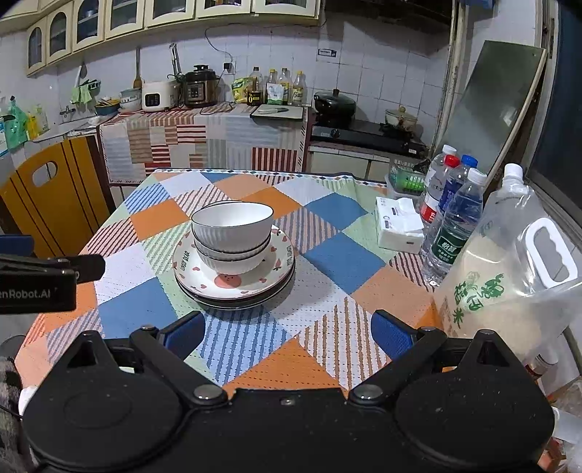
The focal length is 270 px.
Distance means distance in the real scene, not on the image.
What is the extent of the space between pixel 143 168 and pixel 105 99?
805 millimetres

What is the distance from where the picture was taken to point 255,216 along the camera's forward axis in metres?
0.414

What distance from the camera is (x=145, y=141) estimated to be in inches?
55.33

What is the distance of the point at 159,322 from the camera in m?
0.381

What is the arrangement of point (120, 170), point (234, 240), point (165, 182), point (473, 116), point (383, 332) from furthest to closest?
point (120, 170), point (473, 116), point (165, 182), point (234, 240), point (383, 332)

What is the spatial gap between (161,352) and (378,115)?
196.7 centimetres

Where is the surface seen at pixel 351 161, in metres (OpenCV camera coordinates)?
(0.365, -0.523, 1.454)

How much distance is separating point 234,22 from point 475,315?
190.2cm

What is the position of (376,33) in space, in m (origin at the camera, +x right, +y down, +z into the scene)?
(0.578, -1.425, 1.260)

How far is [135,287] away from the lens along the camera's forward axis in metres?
0.429

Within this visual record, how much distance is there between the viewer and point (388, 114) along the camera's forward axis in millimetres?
1455

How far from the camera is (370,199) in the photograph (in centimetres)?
70.3

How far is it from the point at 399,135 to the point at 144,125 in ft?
5.121

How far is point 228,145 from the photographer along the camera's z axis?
1426 millimetres

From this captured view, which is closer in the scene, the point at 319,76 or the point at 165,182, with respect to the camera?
the point at 165,182

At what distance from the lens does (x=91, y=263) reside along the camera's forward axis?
16.6 cm

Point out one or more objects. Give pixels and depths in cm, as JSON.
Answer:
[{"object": "desk", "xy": [120, 313], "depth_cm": 38.4}, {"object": "tissue pack", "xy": [398, 227], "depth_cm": 52.1}]

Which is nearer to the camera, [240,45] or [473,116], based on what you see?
[473,116]
